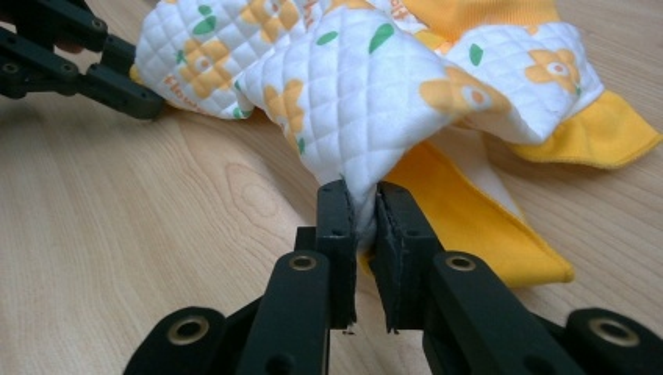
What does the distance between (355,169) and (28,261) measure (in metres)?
0.182

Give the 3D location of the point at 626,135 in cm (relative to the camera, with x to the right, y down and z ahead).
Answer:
(13.2, -2.3, 15.1)

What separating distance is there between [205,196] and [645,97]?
0.757 feet

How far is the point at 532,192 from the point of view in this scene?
0.498 ft

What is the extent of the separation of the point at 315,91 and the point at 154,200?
0.404 feet

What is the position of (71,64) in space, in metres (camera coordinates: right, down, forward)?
(-0.139, -0.065, 0.180)

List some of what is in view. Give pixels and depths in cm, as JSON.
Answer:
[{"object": "white quilted cloth", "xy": [355, 117], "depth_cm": 9.5}]

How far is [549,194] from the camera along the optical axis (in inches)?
5.90

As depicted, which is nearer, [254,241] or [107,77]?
[254,241]

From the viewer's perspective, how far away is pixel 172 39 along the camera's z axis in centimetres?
17.5

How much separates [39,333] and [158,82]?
0.136 metres

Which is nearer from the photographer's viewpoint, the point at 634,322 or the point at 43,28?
the point at 634,322

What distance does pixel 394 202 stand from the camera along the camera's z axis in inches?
3.50

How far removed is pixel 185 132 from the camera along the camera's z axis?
0.208m

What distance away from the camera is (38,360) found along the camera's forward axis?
14.2 cm

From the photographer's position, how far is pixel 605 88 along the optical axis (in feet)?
0.585

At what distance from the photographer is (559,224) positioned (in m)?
0.142

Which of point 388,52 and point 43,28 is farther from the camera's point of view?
point 43,28
